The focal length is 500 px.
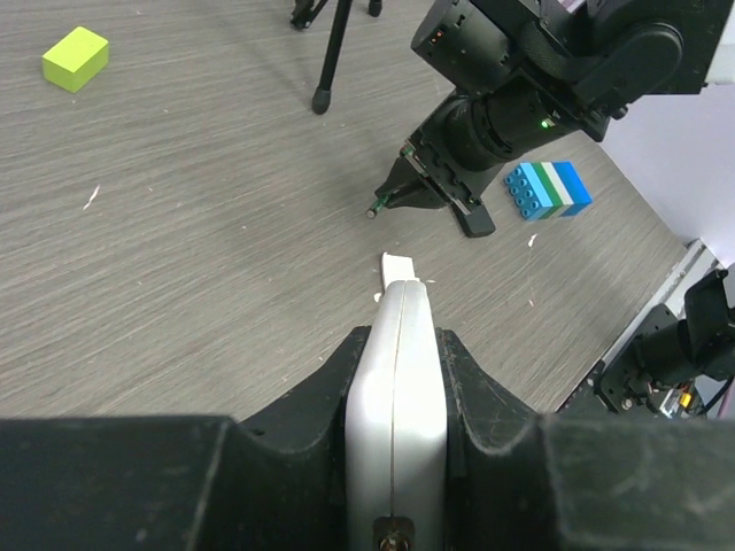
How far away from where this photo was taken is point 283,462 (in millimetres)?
54

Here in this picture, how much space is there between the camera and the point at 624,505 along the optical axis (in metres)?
0.030

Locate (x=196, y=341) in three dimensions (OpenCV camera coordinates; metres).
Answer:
(-0.124, 0.049, 0.376)

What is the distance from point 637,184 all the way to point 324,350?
612mm

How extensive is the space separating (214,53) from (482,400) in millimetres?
526

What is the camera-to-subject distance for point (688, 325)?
0.477 metres

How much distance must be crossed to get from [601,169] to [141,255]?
0.634m

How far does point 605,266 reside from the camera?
0.613 m

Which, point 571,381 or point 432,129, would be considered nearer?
point 432,129

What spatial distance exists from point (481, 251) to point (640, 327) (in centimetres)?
23.0

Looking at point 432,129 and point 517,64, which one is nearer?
point 517,64

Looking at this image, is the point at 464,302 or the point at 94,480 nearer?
the point at 94,480

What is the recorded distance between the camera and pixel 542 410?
468 mm

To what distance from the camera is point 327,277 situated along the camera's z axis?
445 millimetres

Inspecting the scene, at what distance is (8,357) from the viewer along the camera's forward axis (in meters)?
0.327

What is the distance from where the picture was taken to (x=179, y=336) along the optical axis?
0.373 m

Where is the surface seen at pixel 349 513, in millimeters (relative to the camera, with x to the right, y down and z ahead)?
(-3, 39, 81)
